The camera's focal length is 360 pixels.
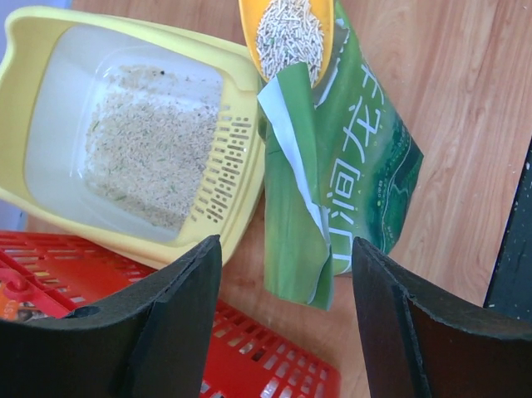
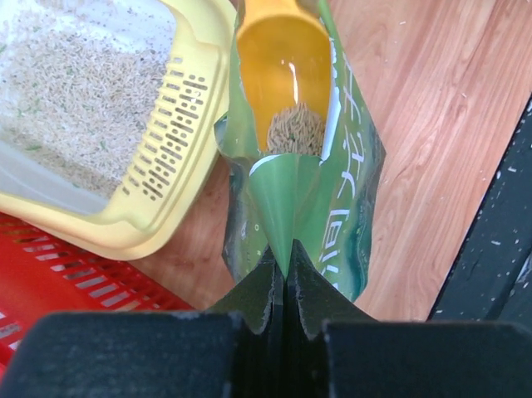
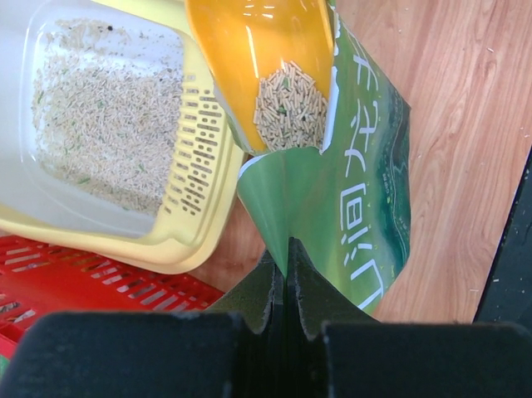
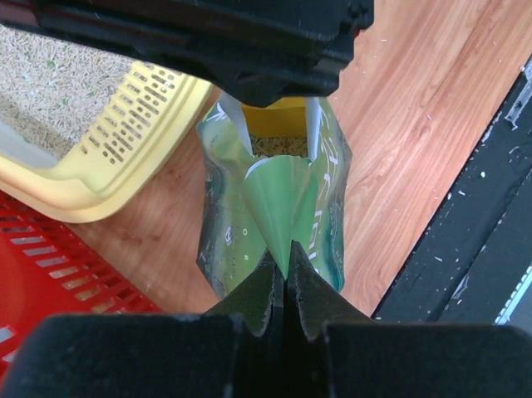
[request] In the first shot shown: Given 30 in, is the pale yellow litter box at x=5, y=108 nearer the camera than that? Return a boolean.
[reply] true
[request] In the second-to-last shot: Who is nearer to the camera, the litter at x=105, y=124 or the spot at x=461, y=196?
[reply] The spot at x=461, y=196, by the look of it.
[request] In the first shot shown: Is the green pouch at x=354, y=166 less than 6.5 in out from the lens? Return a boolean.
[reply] false
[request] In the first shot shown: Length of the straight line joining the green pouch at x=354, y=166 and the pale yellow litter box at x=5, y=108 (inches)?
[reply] I get 17.9 in.
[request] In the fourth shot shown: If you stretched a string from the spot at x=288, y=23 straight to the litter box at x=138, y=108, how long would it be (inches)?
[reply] The distance is about 10.6 in.
